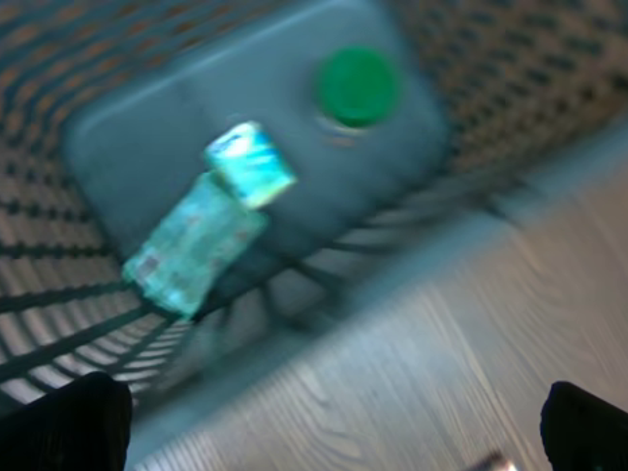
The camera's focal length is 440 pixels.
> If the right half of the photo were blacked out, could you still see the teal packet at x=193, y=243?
yes
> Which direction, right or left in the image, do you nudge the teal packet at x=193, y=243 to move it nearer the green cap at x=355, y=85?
right
